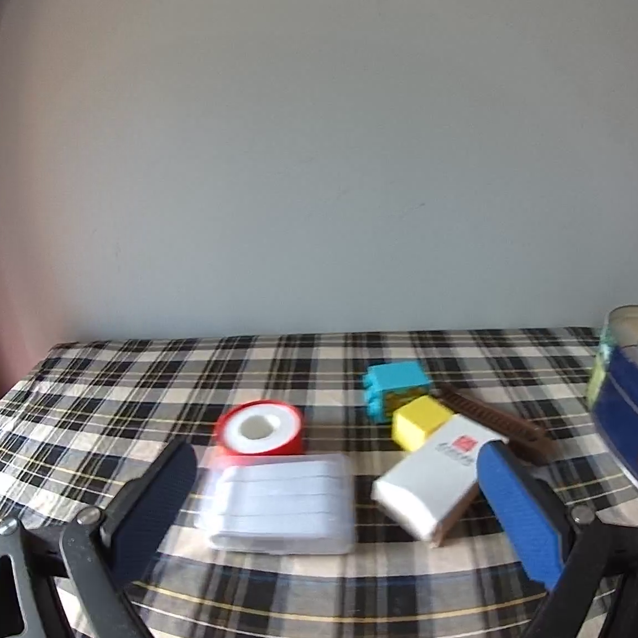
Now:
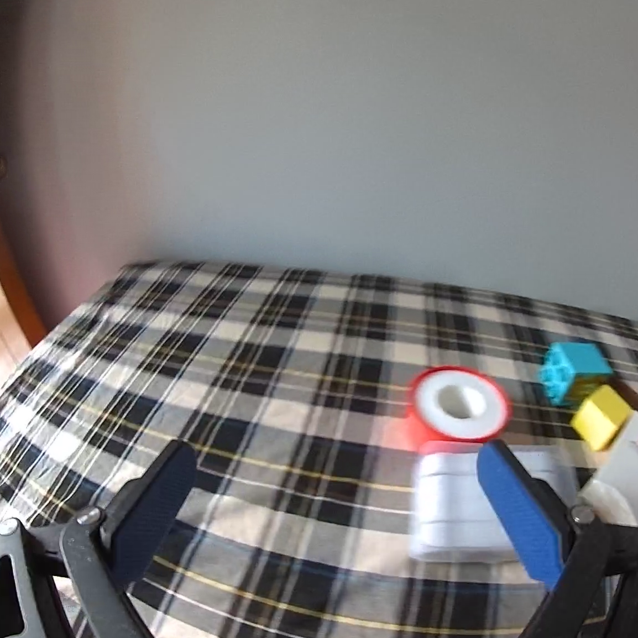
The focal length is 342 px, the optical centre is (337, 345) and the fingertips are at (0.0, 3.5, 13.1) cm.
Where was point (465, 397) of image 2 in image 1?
[264, 423]
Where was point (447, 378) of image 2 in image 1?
[253, 411]
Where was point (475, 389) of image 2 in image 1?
[276, 415]
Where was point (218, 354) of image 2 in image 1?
[109, 411]
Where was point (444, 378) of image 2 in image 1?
[251, 411]
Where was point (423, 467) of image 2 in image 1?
[216, 476]
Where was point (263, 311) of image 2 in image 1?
[146, 376]
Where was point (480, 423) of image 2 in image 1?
[271, 441]
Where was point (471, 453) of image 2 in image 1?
[256, 464]
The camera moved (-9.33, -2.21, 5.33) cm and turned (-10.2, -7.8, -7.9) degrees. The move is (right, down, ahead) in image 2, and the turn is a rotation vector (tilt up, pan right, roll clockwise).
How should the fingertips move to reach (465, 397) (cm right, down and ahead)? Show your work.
In image 1: (264, 423)
Lens distortion: small
Corrected for the turn = (264, 423) rotated by (10.2, 7.8, 7.9) degrees = (307, 353)
Disparity in x = 307 - 465 = -158 px
Pixels from centre = 307 - 337 = -30 px
Depth = (focal length * move right - pixels from centre * move ahead) / disparity = (342 * (-9.33) - (-30) * 5.33) / (-158) = (-3190.86 - (-159.9)) / (-158) = -3030.96 / (-158) = 19.2 cm
Right of the camera ~ 7.7 cm
Down from the camera ~ 3.1 cm
Offset = (right, down, depth) - fingertips = (7.7, 3.1, 19.2) - (0.0, 3.5, 13.1) = (7.7, -0.4, 6.1) cm
Between the fingers? no
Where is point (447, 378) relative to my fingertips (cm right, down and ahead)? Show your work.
In image 1: (253, 411)
Lens distortion: small
Corrected for the turn = (253, 411) rotated by (10.2, 7.8, 7.9) degrees = (298, 340)
Disparity in x = 298 - 447 = -149 px
Pixels from centre = 298 - 337 = -39 px
Depth = (focal length * move right - pixels from centre * move ahead) / disparity = (342 * (-9.33) - (-39) * 5.33) / (-149) = (-3190.86 - (-207.87)) / (-149) = -2982.99 / (-149) = 20.0 cm
Right of the camera ~ 6.7 cm
Down from the camera ~ 2.0 cm
Offset = (right, down, depth) - fingertips = (6.7, 2.0, 20.0) - (0.0, 3.5, 13.1) = (6.7, -1.5, 6.9) cm
Between the fingers? no
